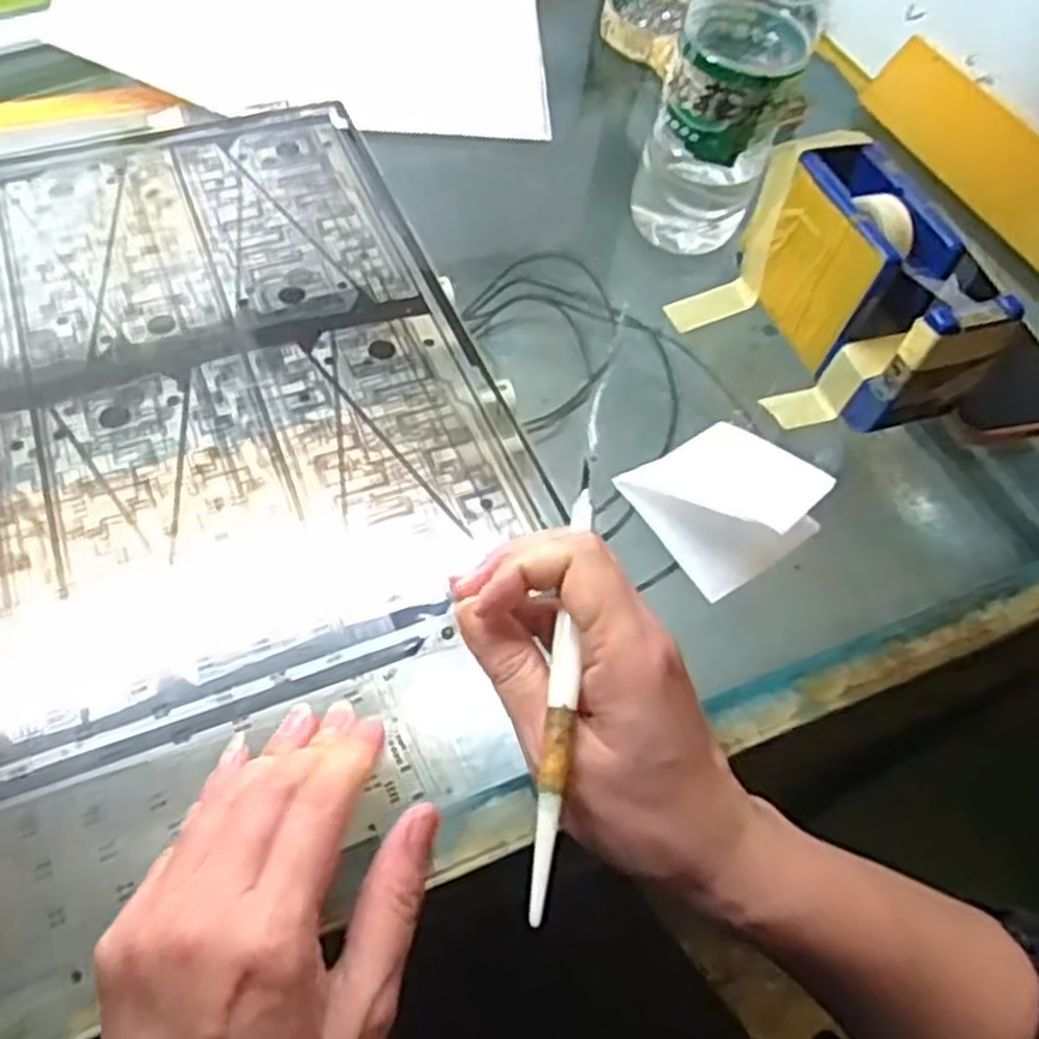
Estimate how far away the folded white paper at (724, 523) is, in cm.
38.4
